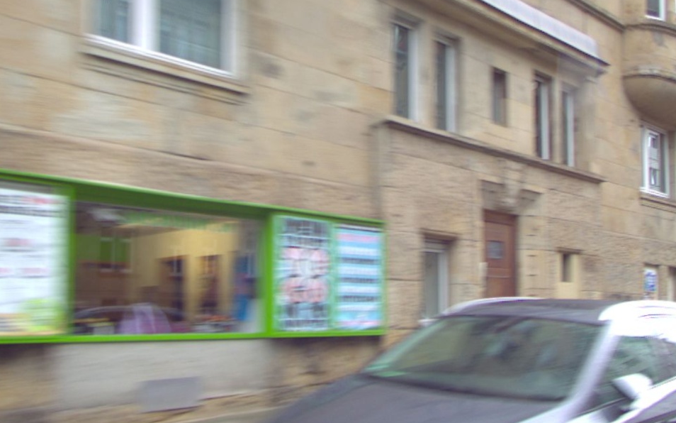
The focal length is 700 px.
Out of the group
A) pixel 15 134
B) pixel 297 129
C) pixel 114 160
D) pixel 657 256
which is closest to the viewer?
pixel 15 134

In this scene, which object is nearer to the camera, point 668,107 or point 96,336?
point 96,336

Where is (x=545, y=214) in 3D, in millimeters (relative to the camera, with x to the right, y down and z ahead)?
(3393, 70, 11935)

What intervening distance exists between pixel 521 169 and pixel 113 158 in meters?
6.94

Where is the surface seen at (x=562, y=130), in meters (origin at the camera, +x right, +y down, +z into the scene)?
(3.92, -1.33, 12.94)

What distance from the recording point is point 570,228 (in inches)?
491

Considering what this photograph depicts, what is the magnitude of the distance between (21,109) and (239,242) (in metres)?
2.93

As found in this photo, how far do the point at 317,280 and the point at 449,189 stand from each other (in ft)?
9.35

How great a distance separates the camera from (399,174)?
940cm

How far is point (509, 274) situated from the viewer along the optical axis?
11599mm

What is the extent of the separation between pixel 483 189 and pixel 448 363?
6057mm

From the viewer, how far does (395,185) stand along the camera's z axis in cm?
932

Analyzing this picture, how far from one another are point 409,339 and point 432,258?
598cm

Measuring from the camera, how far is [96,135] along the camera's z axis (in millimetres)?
6614

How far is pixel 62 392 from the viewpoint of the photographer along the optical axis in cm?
604

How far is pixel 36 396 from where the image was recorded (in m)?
5.86

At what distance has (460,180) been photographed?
10.4 meters

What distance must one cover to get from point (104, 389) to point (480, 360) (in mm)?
3434

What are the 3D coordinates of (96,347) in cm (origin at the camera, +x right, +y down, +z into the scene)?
(-225, 121, 631)

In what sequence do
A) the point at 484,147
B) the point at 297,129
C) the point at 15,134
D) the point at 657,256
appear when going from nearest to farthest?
the point at 15,134 < the point at 297,129 < the point at 484,147 < the point at 657,256

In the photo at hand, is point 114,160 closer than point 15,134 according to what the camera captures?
No

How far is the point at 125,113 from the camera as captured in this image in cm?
687

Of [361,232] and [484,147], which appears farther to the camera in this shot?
[484,147]
